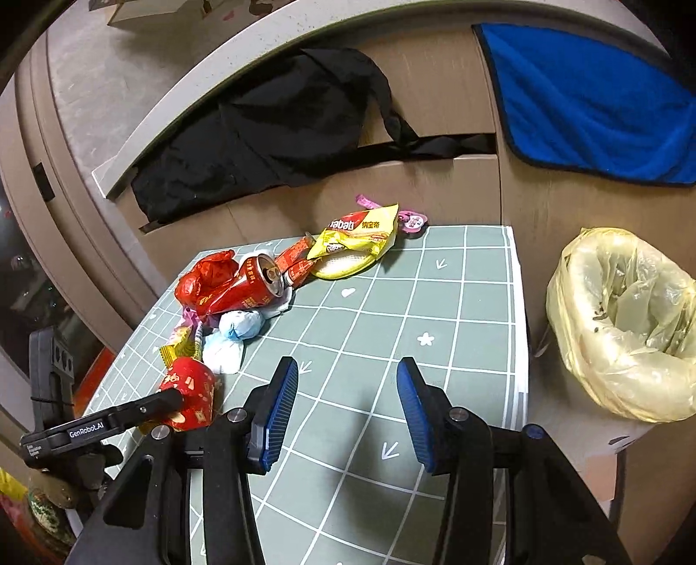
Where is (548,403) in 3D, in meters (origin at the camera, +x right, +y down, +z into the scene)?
(0.267, 0.145, 0.256)

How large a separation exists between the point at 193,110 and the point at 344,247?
0.340 m

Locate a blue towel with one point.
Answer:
(587, 100)

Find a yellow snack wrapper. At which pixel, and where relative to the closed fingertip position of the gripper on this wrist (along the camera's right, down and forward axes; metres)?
(357, 234), offset (0.011, -0.105, 0.172)

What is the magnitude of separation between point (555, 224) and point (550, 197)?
40mm

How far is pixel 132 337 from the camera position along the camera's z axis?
1.276 feet

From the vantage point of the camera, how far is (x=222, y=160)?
34.4 cm

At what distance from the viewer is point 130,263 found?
0.640 m

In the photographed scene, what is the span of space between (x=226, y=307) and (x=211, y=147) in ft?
0.871

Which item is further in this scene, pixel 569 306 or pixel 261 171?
pixel 261 171

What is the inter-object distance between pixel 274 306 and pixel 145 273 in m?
0.706

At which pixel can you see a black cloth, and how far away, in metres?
(260, 130), 0.302 metres

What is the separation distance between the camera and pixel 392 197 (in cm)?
33.0

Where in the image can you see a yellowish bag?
(627, 321)

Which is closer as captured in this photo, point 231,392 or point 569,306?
point 569,306

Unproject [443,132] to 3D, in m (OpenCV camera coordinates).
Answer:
(0.108, -0.181, 0.246)

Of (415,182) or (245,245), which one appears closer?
(415,182)

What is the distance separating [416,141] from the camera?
0.263m

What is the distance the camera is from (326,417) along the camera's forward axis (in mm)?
193

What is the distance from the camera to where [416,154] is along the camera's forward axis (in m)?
0.273

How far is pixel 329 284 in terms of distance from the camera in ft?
1.027

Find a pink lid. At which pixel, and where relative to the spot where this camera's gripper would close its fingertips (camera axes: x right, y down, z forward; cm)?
(411, 221), offset (8.0, -12.7, 18.9)
